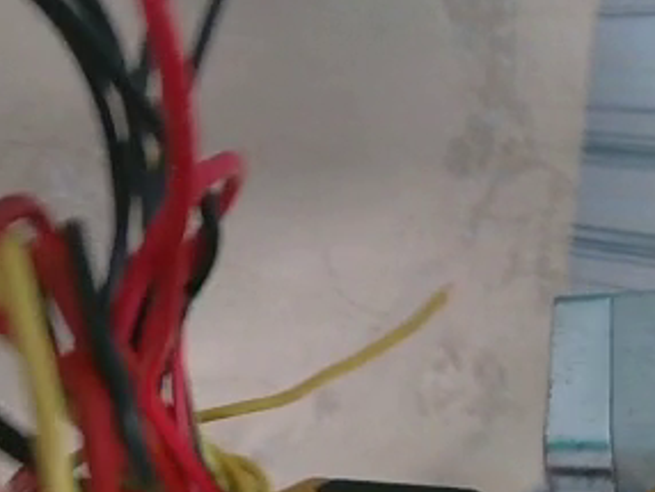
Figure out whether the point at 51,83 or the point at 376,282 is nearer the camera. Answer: point at 51,83
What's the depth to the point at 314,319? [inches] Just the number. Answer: 16.1
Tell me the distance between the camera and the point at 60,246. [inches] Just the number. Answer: 4.7
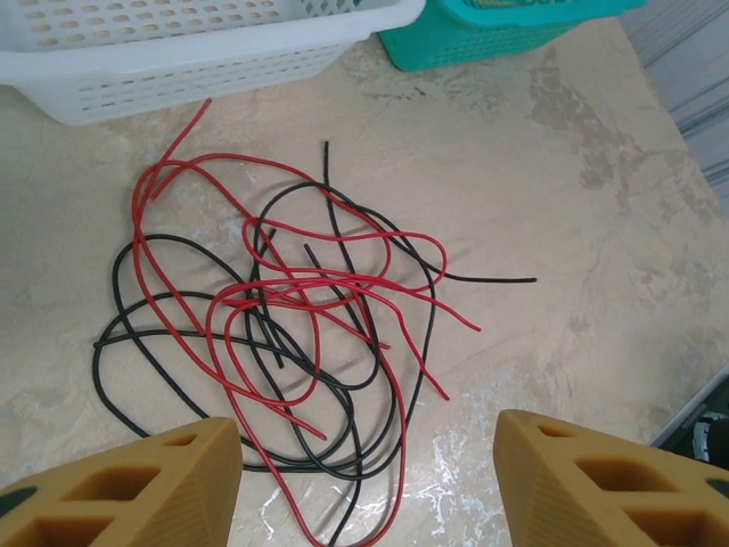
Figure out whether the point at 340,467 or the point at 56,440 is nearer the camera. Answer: point at 56,440
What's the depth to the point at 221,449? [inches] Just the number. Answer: 3.3
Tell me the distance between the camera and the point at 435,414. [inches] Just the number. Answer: 12.7
